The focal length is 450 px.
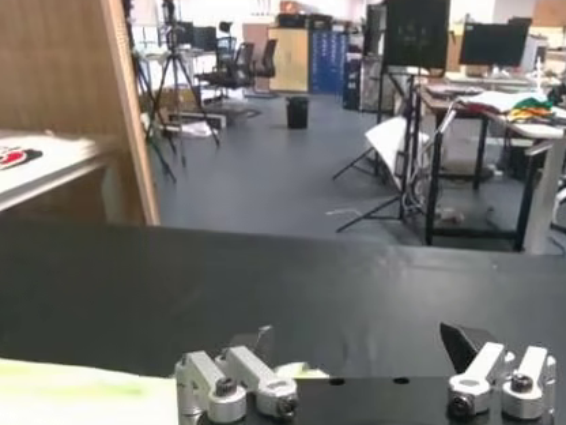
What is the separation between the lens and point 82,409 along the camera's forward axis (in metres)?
0.34

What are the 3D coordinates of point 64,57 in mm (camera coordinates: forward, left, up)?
(1484, 666, 474)

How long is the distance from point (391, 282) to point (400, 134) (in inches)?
119.07

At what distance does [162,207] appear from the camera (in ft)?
10.17

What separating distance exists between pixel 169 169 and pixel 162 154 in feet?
1.39

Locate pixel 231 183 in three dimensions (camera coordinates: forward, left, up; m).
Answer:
(3.534, 0.379, 0.221)

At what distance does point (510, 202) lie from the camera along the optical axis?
3.00 m

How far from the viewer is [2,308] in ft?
1.73

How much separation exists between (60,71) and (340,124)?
433.1 cm

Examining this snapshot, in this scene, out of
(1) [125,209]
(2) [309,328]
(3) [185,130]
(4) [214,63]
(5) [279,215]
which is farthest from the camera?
(4) [214,63]

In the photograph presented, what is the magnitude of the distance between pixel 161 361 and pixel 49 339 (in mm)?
124

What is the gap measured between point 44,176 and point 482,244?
6.906ft

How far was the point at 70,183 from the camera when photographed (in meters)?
1.30

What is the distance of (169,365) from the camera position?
425mm

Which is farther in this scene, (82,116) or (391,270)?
(82,116)

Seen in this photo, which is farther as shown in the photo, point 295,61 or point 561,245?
point 295,61

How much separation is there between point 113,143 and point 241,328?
3.239ft

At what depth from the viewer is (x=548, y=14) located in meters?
5.92

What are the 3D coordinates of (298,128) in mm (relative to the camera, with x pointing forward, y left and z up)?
(5320, -200, 976)

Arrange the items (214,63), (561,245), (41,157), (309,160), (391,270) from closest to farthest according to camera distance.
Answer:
(391,270) < (41,157) < (561,245) < (309,160) < (214,63)

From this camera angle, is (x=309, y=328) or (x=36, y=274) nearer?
(x=309, y=328)

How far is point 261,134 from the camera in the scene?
508.5 cm

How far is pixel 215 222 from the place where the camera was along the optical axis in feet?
9.29
